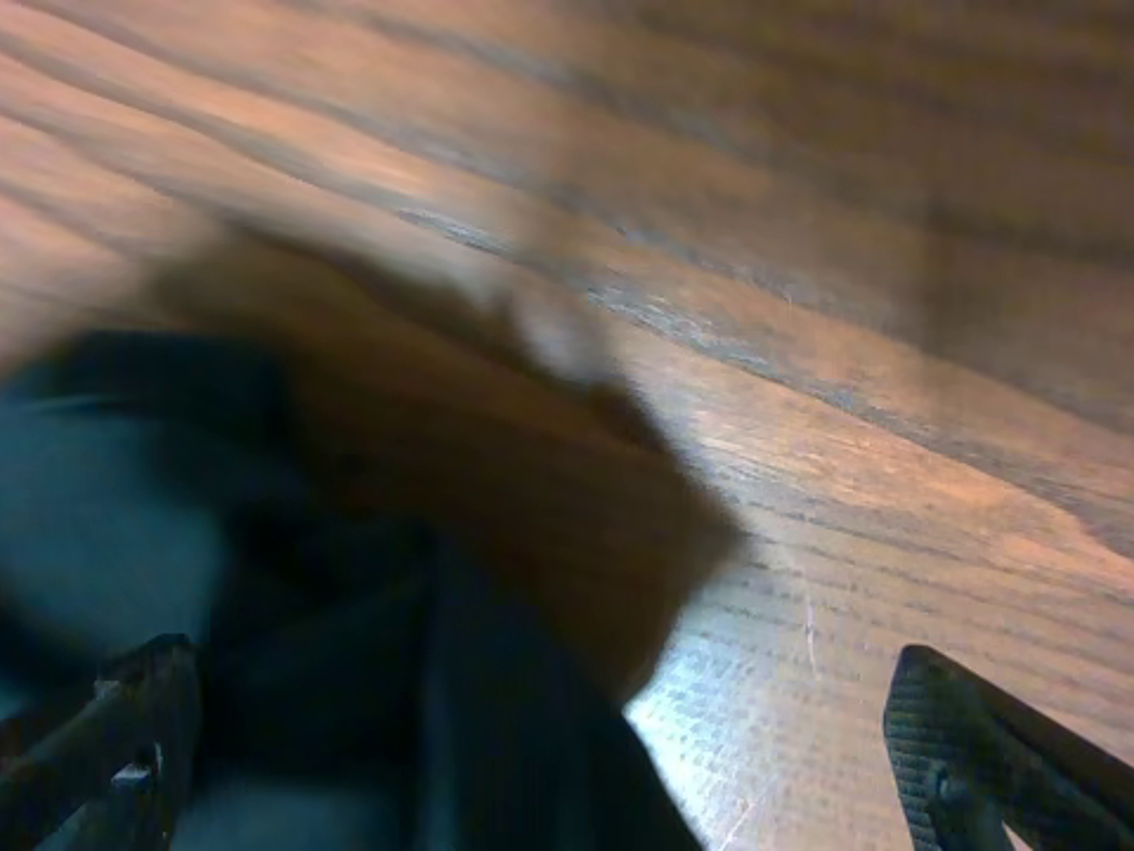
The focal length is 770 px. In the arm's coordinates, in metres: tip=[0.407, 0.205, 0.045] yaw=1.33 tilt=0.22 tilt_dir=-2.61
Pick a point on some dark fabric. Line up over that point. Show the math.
Dark fabric: at (102, 518)
Going straight down, the gripper lands at: (589, 527)
Error right in the picture ≈ -0.076 m
Error up in the picture ≈ 0.011 m
Picture right, in the arm's axes = (cos(yaw), sin(yaw)) = (cos(1.33), sin(1.33)) = (0.238, 0.971)
Picture up, in the arm's axes = (-sin(yaw), cos(yaw)) = (-0.971, 0.238)
Move = error right · picture right + error up · picture up = -0.076 · (0.238, 0.971) + 0.011 · (-0.971, 0.238) = (-0.029, -0.071) m
New position = tip + move = (0.407, 0.205) + (-0.029, -0.071) = (0.378, 0.134) m
Length of the move = √((-0.029)² + (-0.071)²) = 0.077 m
Lined up before moving (within 0.02 m)? 0.077 ≥ 0.02, so no
